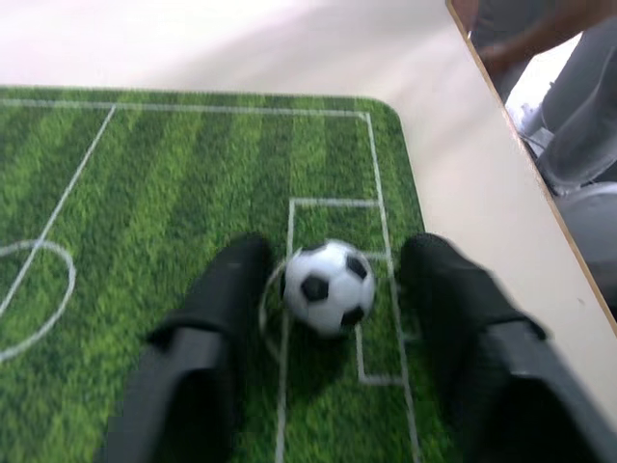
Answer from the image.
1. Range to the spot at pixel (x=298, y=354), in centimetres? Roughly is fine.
9 cm from the camera.
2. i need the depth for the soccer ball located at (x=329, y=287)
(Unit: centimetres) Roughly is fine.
Depth: 9 cm.
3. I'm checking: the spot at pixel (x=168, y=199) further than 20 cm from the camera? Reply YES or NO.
NO
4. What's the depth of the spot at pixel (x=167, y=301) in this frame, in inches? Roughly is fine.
Somewhere near 4 in.
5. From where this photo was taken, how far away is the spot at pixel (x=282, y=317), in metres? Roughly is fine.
I'd say 0.10 m.
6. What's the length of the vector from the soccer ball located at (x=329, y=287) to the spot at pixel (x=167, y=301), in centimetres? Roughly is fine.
The distance is about 5 cm.
